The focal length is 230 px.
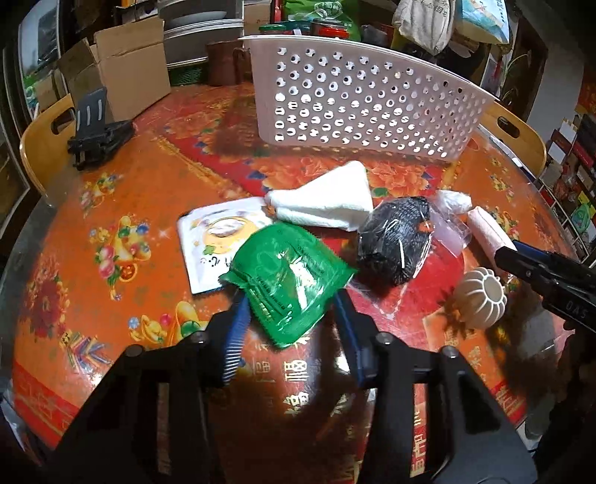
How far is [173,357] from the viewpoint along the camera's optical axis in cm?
6.5

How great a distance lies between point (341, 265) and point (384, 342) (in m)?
0.064

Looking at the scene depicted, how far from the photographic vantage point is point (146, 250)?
5.99 inches

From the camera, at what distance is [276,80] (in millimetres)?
166

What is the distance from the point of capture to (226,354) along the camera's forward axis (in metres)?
0.071

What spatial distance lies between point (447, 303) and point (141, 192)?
291 mm

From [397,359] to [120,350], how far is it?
156 mm

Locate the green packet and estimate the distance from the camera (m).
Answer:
[289,277], 0.120 m

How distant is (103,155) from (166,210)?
177 millimetres

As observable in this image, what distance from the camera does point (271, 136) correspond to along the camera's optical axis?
219 mm

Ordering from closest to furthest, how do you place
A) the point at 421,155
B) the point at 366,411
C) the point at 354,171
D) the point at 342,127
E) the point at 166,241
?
1. the point at 366,411
2. the point at 166,241
3. the point at 354,171
4. the point at 342,127
5. the point at 421,155

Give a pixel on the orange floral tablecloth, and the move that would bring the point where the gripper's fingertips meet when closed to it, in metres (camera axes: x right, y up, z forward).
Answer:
(112, 261), offset (-0.146, 0.013, 0.013)

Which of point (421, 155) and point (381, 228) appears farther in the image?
point (421, 155)

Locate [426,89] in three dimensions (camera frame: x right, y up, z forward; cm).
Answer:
(13.2, 14.2, 16.2)

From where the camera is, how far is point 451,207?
172 millimetres

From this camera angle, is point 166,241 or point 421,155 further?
point 421,155

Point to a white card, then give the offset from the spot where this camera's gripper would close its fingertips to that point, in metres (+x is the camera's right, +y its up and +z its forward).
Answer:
(209,242), offset (-0.056, 0.029, 0.018)

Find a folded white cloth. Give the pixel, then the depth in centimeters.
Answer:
(328, 205), 15.6 centimeters

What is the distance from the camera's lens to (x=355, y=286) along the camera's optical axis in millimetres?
145

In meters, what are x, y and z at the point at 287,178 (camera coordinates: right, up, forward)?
(-0.005, 0.052, 0.211)

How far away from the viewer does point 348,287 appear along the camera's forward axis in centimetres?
14.5
